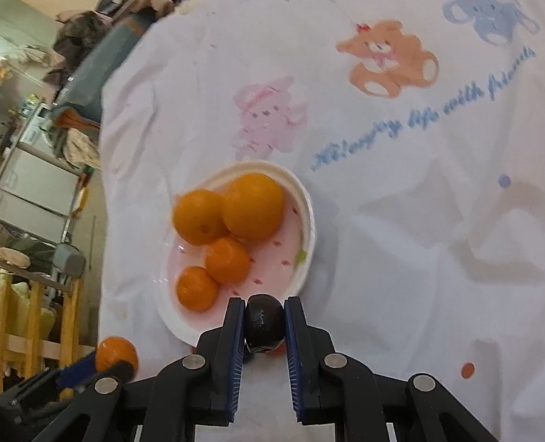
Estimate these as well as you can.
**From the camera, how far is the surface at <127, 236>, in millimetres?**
379

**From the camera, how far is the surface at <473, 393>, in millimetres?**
124

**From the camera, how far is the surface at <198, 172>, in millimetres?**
371

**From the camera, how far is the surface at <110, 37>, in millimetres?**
601

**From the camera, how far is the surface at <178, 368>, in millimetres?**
71

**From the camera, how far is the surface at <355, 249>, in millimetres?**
216

